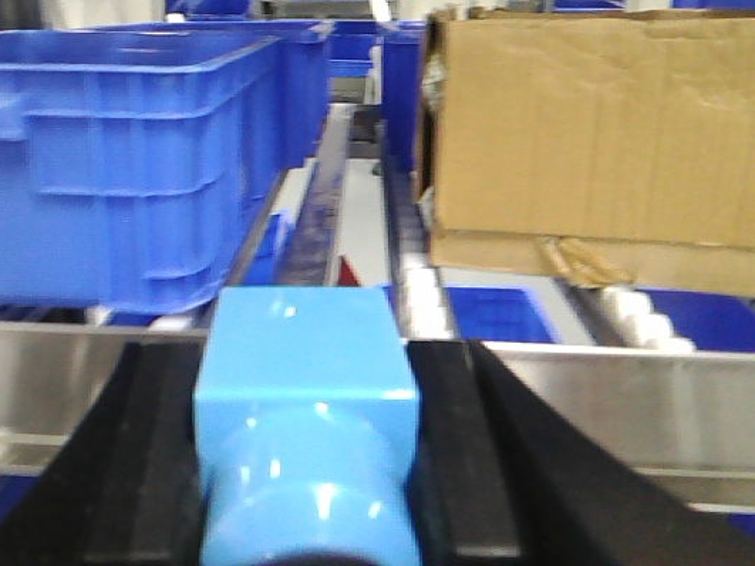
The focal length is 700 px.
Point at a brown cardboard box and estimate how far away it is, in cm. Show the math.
Location: (585, 140)
Edges: (588, 14), (588, 283)
Size in the image = 283 − 14 = 269 px
Physical size ≈ 19.4 cm
Depth = focal length × physical size / size in the image = 700 × 19.4 / 269 = 50.5 cm
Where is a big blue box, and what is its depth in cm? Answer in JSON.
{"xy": [60, 168], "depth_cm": 44.9}
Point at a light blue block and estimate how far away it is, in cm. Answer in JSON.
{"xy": [303, 387], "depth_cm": 9.4}
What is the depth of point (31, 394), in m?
0.404
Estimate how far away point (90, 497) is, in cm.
7.8
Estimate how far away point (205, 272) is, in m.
0.487
